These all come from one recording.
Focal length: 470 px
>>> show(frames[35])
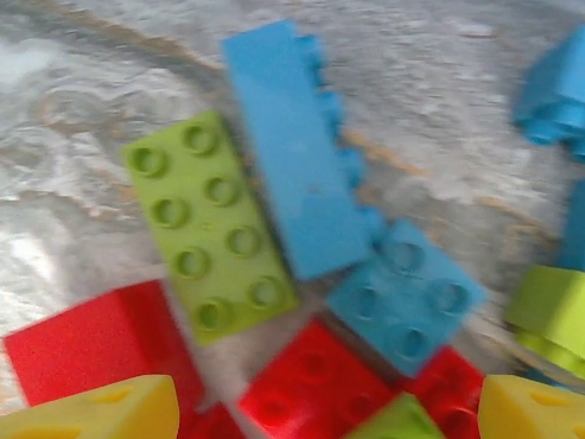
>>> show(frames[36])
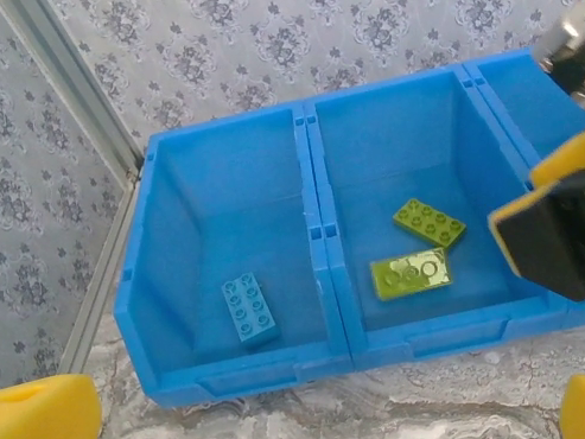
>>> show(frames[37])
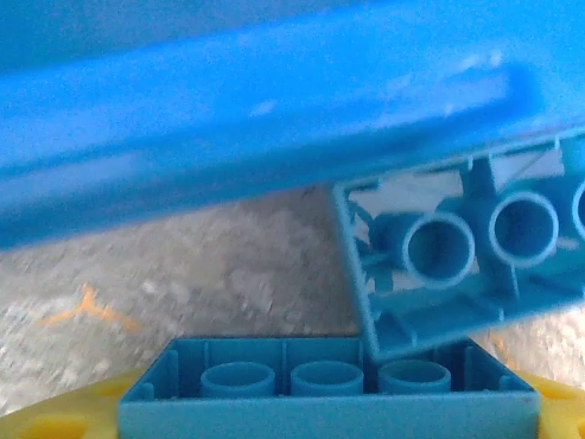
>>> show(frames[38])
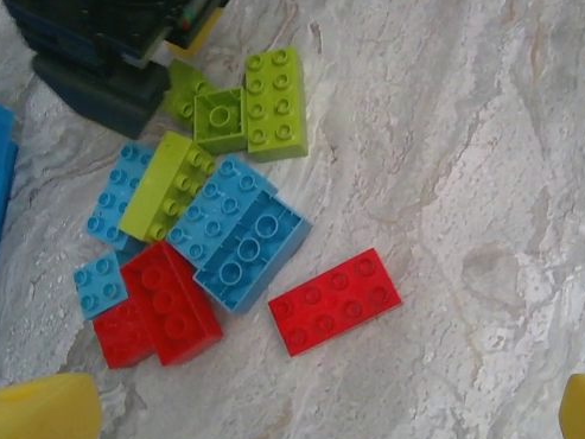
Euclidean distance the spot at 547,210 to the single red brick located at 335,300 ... 12.0 cm.
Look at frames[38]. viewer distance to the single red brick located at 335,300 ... 23.8 cm.
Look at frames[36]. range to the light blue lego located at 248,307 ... 40.9 cm.
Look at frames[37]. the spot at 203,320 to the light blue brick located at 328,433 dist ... 4.4 cm.
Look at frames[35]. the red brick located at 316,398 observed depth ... 12.2 cm.
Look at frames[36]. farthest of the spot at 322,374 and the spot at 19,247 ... The spot at 19,247.
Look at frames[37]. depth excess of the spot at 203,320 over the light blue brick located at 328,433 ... 3.6 cm.
